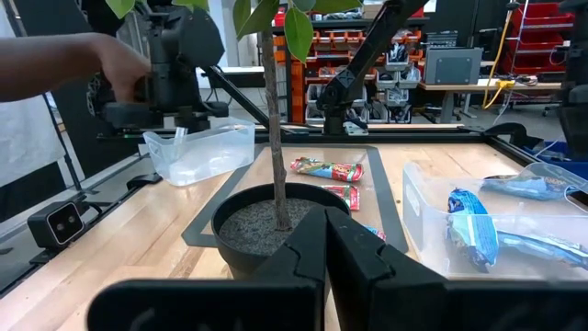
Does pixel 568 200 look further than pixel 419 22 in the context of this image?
No

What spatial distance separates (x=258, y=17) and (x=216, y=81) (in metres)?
0.609

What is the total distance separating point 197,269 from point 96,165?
8.931 ft

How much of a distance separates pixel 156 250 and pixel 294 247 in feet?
1.157

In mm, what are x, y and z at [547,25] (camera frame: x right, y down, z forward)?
(2942, -1642, 3452)

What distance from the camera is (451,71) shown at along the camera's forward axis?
204.3 centimetres

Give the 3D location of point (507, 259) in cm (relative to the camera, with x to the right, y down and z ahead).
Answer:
(21.6, 9.5, 30.1)

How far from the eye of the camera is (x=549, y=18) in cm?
343.6

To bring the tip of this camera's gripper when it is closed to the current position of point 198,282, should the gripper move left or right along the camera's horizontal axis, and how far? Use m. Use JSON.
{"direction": "left", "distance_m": 0.022}

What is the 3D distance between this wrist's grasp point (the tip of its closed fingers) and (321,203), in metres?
0.184

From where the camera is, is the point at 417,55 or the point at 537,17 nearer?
the point at 417,55

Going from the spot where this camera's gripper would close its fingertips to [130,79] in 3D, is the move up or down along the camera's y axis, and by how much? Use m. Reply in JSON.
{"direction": "up", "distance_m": 0.136}

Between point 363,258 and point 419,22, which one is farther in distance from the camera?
point 419,22

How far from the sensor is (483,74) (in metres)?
2.458

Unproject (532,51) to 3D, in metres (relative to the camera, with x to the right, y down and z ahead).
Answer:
(2.813, -1.352, 3.500)

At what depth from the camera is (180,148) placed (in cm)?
53.4

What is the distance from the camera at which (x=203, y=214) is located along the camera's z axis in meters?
0.447

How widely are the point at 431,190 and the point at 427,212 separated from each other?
0.195 meters

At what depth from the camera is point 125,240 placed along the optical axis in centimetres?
38.9

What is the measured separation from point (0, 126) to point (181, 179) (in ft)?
6.597

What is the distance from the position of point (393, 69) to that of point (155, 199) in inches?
79.07

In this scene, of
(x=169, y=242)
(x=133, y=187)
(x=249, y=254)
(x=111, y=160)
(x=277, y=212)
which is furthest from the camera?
(x=111, y=160)

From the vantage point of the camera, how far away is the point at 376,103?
2364 millimetres

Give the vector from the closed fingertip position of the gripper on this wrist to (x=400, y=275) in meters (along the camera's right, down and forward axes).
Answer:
(0.010, 0.003, -0.050)

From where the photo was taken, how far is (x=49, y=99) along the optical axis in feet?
6.891

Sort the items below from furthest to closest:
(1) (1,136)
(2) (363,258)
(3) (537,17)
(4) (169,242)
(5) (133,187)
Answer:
(3) (537,17)
(1) (1,136)
(5) (133,187)
(4) (169,242)
(2) (363,258)

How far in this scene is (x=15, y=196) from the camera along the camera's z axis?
6.151 ft
